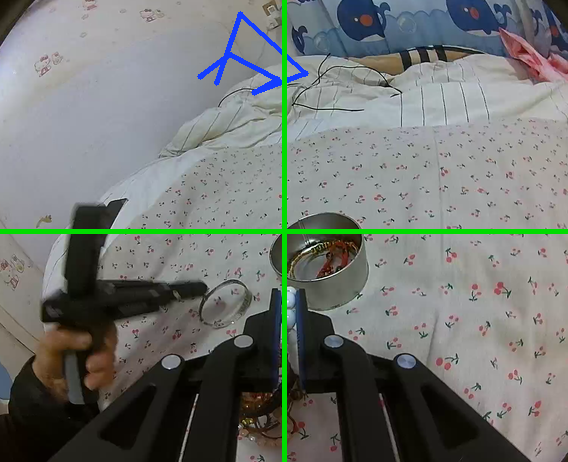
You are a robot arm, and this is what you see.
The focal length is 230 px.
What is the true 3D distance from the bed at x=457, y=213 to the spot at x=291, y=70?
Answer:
0.868 m
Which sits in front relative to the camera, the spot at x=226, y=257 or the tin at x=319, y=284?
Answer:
the tin at x=319, y=284
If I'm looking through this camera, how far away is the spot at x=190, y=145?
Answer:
0.703 m
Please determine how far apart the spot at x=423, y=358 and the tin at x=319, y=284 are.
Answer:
0.112 m
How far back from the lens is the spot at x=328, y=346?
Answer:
0.075 m
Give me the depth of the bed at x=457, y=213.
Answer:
0.217 m
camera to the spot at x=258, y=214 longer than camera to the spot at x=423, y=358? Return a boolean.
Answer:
true
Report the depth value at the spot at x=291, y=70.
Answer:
0.784 m
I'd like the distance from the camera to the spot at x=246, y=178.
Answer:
0.548 m
